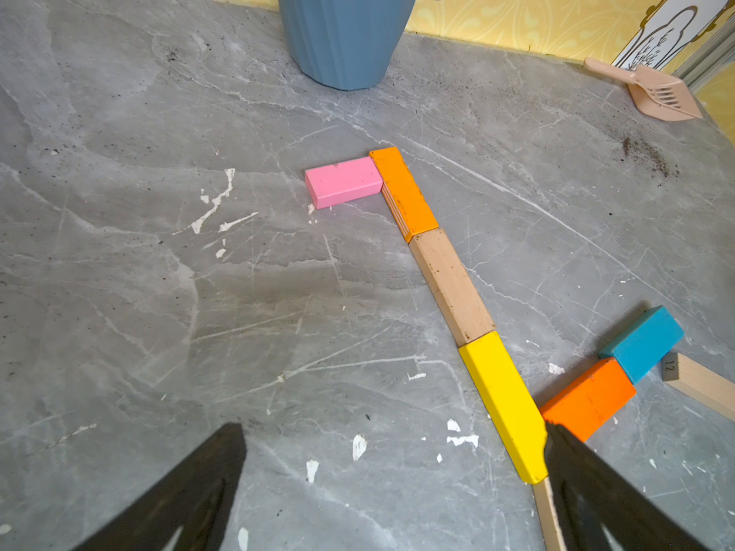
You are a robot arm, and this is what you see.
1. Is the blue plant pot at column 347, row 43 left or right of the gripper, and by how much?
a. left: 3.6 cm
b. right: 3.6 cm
a
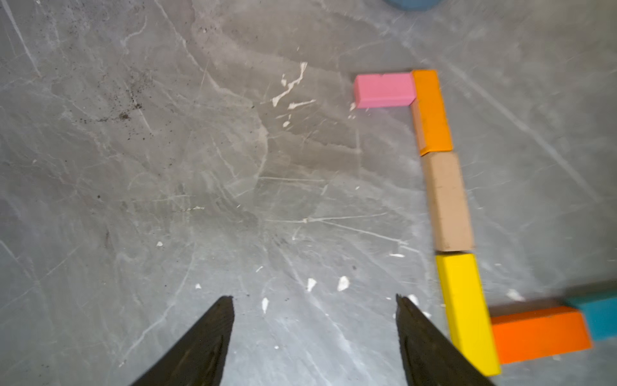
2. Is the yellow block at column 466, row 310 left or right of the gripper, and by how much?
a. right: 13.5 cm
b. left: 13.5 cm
a
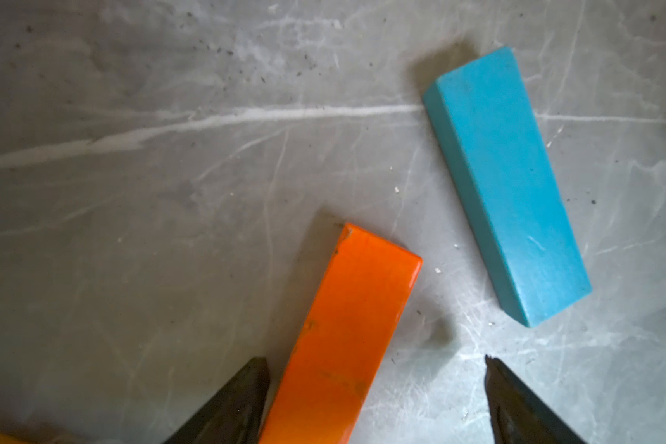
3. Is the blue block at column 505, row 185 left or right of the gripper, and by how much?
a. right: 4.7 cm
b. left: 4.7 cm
a
